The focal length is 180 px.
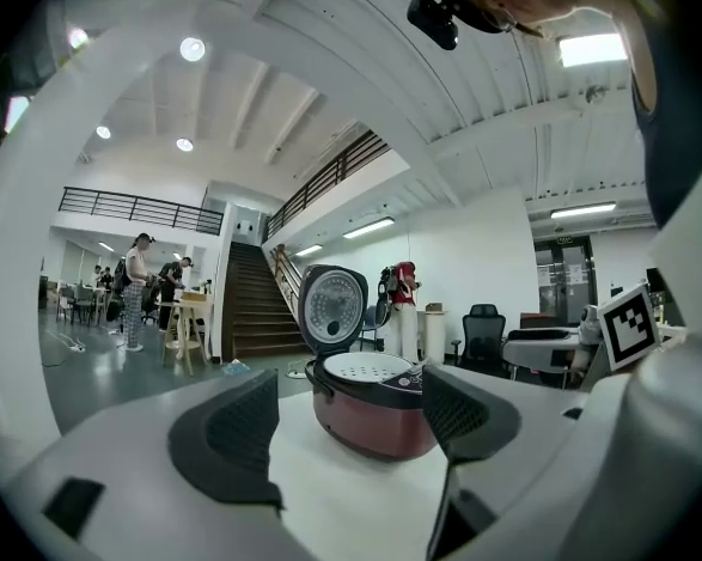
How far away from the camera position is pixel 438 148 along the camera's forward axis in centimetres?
158.9

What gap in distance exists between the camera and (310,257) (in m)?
5.596

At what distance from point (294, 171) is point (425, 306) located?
22.550ft

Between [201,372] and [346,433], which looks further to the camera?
[201,372]

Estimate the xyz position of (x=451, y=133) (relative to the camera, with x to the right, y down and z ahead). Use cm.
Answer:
(106.0, -156.3, 145.5)

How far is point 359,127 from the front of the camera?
4283 mm

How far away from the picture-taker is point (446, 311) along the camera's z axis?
7.585ft

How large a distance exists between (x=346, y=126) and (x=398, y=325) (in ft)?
18.458

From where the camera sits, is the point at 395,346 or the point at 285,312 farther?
the point at 285,312

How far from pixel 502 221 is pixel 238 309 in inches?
174.03

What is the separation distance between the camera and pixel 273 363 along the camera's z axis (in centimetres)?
212.5

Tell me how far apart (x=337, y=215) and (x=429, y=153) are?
178.2 cm

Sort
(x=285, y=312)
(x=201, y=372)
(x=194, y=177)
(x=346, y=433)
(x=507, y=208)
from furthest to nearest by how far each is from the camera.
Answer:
(x=194, y=177) > (x=285, y=312) > (x=507, y=208) > (x=201, y=372) > (x=346, y=433)

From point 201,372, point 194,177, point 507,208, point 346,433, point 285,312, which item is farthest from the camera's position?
point 194,177

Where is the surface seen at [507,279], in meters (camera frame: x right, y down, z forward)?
(2.098, -0.021, 1.977)

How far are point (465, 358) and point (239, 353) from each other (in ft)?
9.537

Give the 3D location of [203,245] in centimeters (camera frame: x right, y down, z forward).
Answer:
(-433.8, -103.6, 443.0)

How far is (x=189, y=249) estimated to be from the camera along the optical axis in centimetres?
415.2

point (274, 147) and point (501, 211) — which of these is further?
point (274, 147)

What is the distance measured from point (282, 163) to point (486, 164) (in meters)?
6.635

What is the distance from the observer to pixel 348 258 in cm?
431.6

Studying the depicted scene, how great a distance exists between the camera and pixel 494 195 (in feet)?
6.997

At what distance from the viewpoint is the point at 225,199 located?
5263 millimetres
